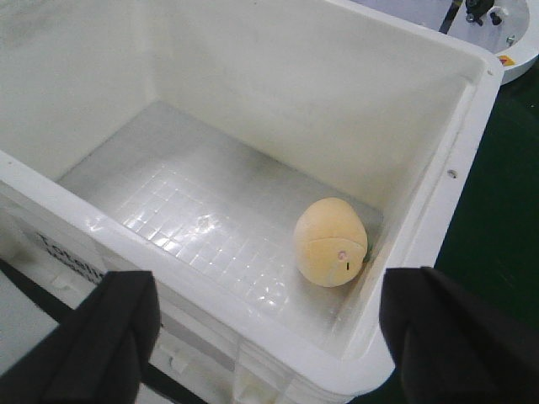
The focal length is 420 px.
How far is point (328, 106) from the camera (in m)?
0.419
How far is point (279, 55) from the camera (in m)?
0.411
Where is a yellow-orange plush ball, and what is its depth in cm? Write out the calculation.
Location: (330, 235)
Edge pixels: (330, 198), (330, 286)
Apparent size = 286 - 198 = 88 px
Physical size: about 8.3 cm
Depth = focal length * physical size / apparent size = 420 * 8.3 / 88 = 39.6 cm
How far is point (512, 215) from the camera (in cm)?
49.6
